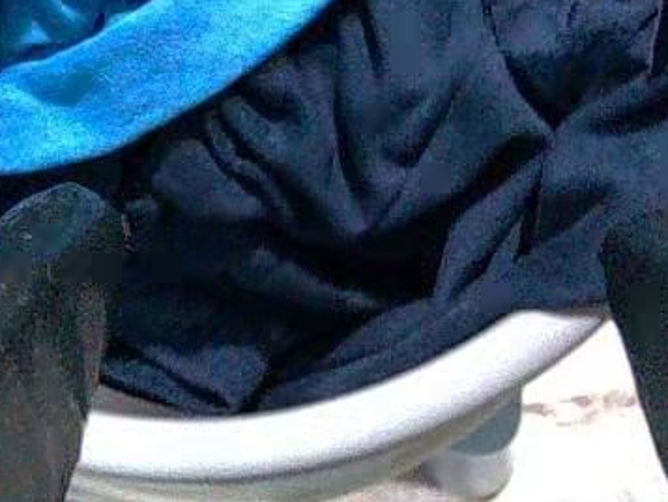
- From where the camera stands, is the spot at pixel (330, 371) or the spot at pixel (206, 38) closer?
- The spot at pixel (206, 38)
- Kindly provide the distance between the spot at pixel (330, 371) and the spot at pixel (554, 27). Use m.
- Approximately 0.117 m
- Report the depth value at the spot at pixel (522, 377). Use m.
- Approximately 0.178 m
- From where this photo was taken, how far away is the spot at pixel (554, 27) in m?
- Approximately 0.196 m
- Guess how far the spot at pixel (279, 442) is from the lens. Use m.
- Approximately 0.175 m
